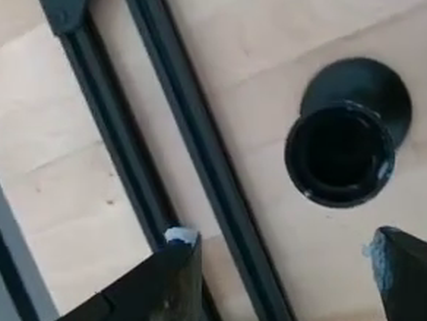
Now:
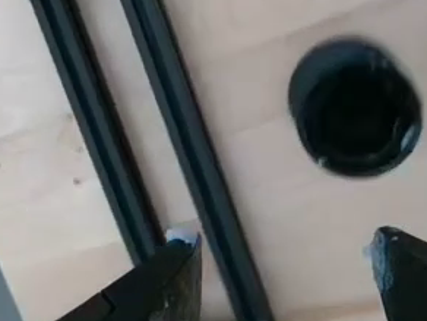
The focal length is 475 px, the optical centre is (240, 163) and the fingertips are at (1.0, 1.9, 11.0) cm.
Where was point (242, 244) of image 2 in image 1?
[263, 255]
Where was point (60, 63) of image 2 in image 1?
[89, 95]
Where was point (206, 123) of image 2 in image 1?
[225, 144]
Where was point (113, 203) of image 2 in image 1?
[142, 219]
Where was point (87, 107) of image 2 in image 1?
[114, 133]
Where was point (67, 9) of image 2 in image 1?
[94, 45]
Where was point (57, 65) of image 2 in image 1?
[86, 96]
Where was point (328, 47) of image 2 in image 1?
[336, 66]
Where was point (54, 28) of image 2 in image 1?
[83, 63]
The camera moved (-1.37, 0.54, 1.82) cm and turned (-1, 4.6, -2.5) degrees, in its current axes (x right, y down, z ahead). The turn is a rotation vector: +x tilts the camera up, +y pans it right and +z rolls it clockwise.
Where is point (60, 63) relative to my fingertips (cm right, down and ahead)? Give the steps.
Match in image 1: (89, 95)
Lens distortion: small
Corrected for the turn = (89, 95) rotated by (1, -4.6, 2.5) degrees = (49, 77)
Shift in y = 77 - 63 = 14 px
Pixels from centre = 77 - 163 = -86 px
Depth = (focal length * move down - pixels from centre * move ahead) / shift = (475 * 0.54 - (-86) * 1.82) / 14 = (256.5 - (-156.52)) / 14 = 413.02 / 14 = 29.5 cm
Right of the camera = (x - centre x) * depth / focal length = (60 - 240) * 29.5 / 475 = -11.2 cm
Down from the camera = (y - centre y) * depth / focal length = (63 - 163) * 29.5 / 475 = -6.2 cm
Offset = (right, down, depth) - fingertips = (-11.2, -6.2, 29.5) - (1.0, 1.9, 11.0) = (-12.2, -8.1, 18.5) cm
Would closing now pinch that exact spot? no
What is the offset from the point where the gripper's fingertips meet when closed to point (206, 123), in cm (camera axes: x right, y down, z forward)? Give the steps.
Match in image 1: (225, 144)
Lens distortion: small
Corrected for the turn = (225, 144) rotated by (1, -4.6, 2.5) degrees = (188, 134)
Shift in x = 188 - 206 = -18 px
Pixels from centre = 188 - 240 = -52 px
Depth = (focal length * move right - pixels from centre * move ahead) / shift = (475 * (-1.37) - (-52) * 1.82) / (-18) = (-650.75 - (-94.64)) / (-18) = -556.11 / (-18) = 30.9 cm
Right of the camera = (x - centre x) * depth / focal length = (206 - 240) * 30.9 / 475 = -2.2 cm
Down from the camera = (y - centre y) * depth / focal length = (123 - 163) * 30.9 / 475 = -2.6 cm
Offset = (right, down, depth) - fingertips = (-2.2, -2.6, 30.9) - (1.0, 1.9, 11.0) = (-3.2, -4.5, 19.9) cm
Would closing now pinch that exact spot? no
